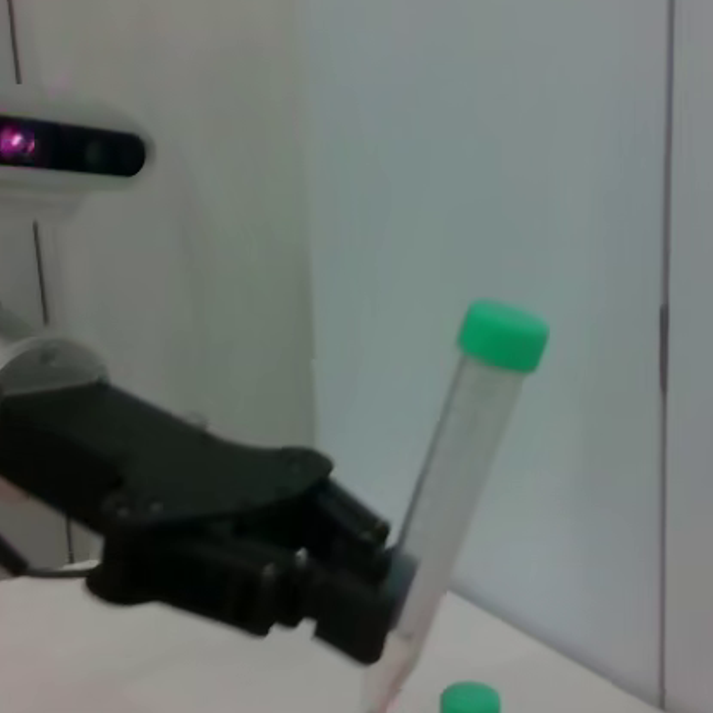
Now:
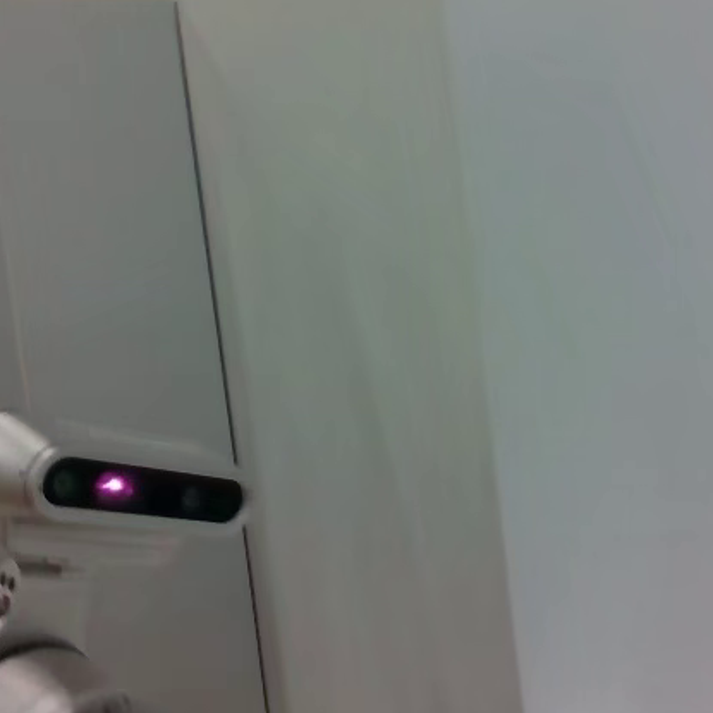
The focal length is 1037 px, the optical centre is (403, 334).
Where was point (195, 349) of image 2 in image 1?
hidden
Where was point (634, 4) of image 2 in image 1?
out of view
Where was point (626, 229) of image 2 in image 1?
[446, 40]
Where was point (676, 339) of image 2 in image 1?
[482, 144]
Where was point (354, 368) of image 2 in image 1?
[174, 182]
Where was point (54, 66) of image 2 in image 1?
out of view
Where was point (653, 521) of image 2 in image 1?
[448, 311]
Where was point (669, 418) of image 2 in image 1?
[470, 217]
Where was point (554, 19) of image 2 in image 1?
out of view
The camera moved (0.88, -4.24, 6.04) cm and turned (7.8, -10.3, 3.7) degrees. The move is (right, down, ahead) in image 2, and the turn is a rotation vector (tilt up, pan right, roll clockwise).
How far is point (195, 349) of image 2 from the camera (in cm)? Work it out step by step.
Same point in image 1: hidden, so can't triangulate
Estimated depth ≈ 200.6 cm
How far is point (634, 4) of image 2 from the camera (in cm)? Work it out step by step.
Same point in image 1: out of view, so can't triangulate
Estimated depth ≈ 61.1 cm
